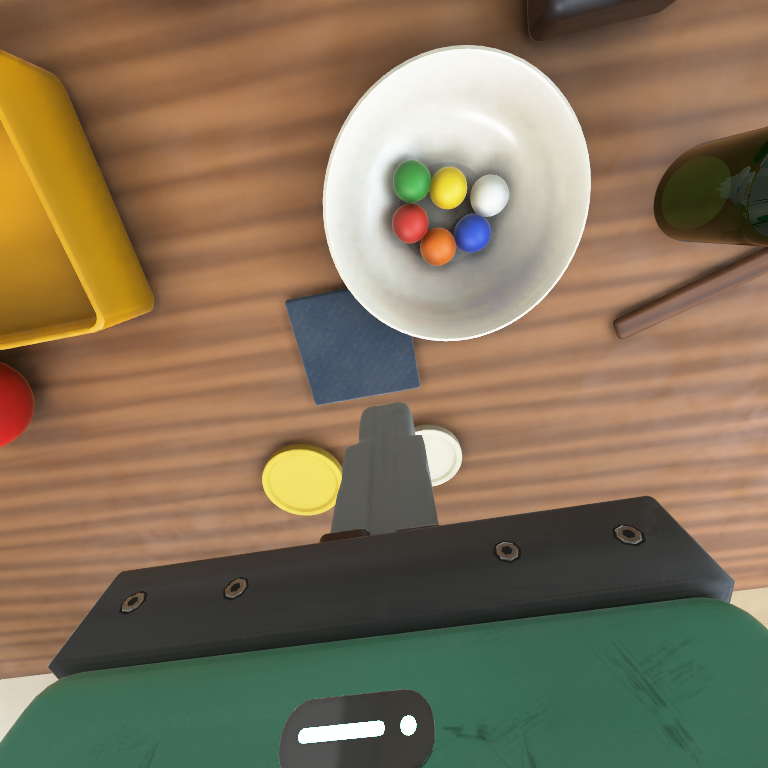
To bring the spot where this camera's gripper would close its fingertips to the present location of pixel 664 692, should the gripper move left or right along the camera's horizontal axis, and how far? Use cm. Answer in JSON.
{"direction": "right", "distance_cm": 3.1}

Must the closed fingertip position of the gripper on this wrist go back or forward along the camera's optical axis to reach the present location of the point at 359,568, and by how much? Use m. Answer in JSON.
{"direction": "back", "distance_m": 0.095}

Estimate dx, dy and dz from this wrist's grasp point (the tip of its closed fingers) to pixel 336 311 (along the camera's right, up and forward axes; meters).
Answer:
(-0.038, 0.072, 0.117)

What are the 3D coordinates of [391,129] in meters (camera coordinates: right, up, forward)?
(0.004, 0.151, 0.223)

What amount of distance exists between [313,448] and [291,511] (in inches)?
2.82

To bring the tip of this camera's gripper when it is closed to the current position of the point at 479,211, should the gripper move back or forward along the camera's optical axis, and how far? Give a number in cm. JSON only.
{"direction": "forward", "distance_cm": 7.3}

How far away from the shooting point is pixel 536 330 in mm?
292

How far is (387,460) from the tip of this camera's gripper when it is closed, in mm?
43

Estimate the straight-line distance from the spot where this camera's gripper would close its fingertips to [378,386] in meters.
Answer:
0.14

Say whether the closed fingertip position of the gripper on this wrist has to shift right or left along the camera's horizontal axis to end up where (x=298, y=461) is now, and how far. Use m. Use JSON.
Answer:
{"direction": "left", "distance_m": 0.078}

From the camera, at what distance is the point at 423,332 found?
24.0 cm

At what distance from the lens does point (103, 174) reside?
252 millimetres

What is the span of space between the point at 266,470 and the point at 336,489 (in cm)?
6.5

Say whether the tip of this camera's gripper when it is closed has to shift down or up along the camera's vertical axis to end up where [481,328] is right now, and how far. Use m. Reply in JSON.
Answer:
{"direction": "up", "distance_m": 0.053}

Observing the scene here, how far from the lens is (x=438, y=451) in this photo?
1.069 feet

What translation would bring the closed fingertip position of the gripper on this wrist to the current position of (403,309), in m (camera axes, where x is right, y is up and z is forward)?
(0.011, 0.068, 0.089)

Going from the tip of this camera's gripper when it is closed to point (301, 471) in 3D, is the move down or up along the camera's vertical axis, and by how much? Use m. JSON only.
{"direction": "down", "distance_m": 0.061}

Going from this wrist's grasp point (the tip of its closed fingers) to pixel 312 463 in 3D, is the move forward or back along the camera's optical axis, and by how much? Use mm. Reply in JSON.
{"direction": "forward", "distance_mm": 168}

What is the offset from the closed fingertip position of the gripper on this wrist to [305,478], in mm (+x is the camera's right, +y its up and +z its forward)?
(-73, -68, 174)

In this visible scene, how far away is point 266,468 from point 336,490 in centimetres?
6.6
